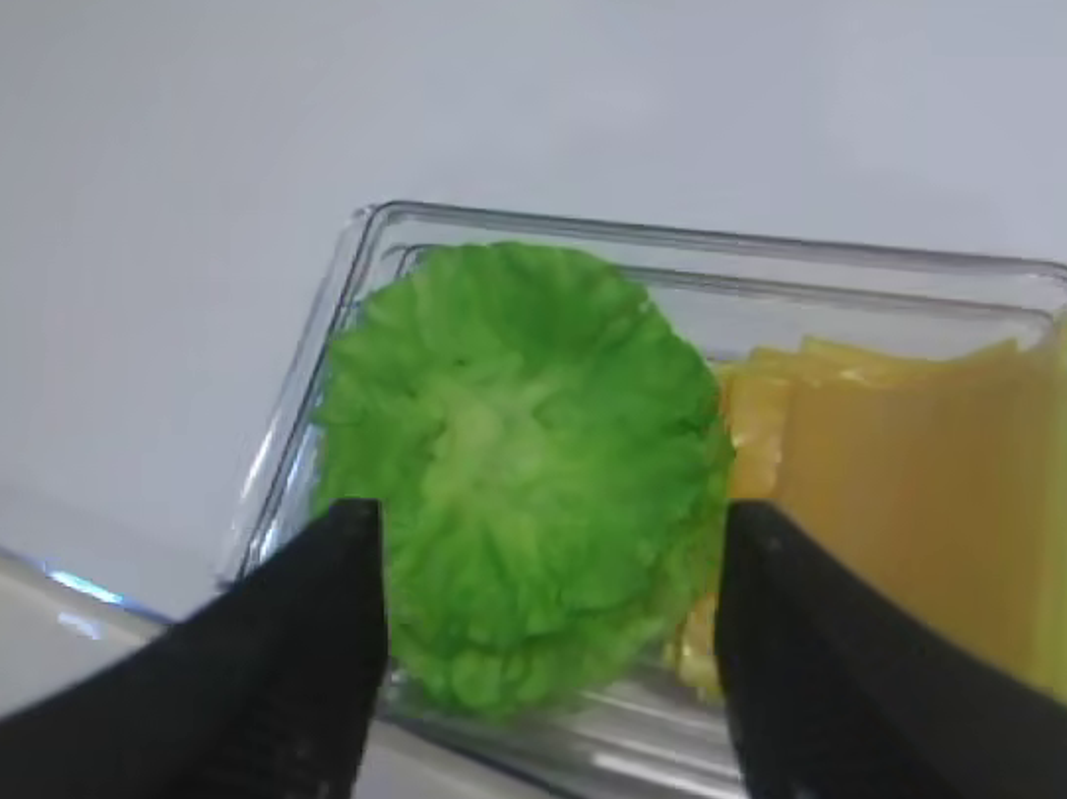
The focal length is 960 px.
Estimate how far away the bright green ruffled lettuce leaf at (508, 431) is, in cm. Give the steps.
Physical size ≈ 12.6 cm
Endpoints: (421, 265), (630, 662)
Apparent size = √((630 − 421)² + (662 − 265)²) = 449 px
Distance from the camera = focal length × physical size ÷ apparent size = 960 × 12.6 ÷ 449 = 26.9 cm
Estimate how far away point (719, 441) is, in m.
0.260
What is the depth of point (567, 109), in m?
0.367
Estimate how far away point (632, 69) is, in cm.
36.7
